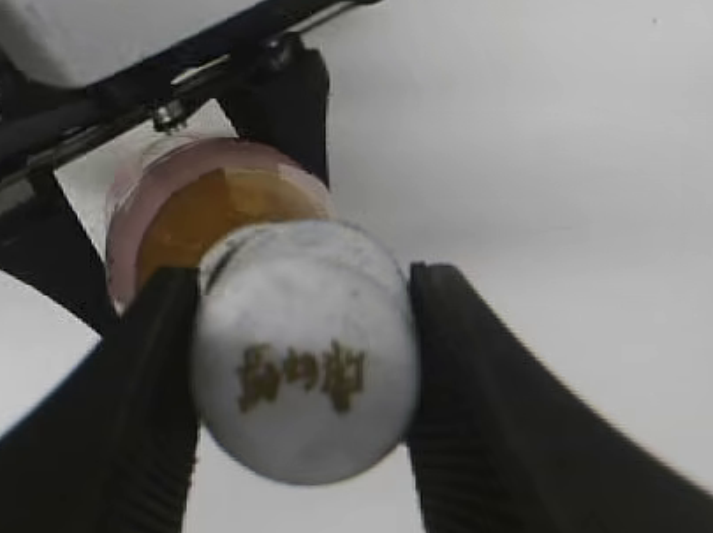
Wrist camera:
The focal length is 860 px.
- Range to the bottle? Reply in plain English.
- The bottle is at a depth of 18.8 cm.
- The white cap — how wide is it in reality? Reply in plain English.
- The white cap is roughly 2.6 cm across.
- Length of the straight line joining the white cap at pixel (307, 373) and the bottle at pixel (210, 206)? Reply in plain English.
- The white cap and the bottle sit about 9.5 cm from each other.
